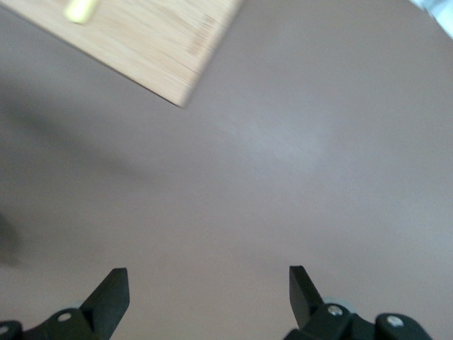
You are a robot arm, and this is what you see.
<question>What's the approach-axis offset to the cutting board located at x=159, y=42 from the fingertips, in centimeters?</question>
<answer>The forward distance from the fingertips along the tool axis to the cutting board located at x=159, y=42 is 31.2 cm.</answer>
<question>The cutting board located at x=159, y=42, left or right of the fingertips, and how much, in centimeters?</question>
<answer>The left-right offset of the cutting board located at x=159, y=42 with respect to the end effector is 9.9 cm to the left.</answer>
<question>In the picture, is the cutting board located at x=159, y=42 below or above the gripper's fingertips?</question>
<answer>In the picture, the cutting board located at x=159, y=42 is above the gripper's fingertips.</answer>
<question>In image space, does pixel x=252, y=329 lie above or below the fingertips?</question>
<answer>In the picture, pixel x=252, y=329 is below the fingertips.</answer>
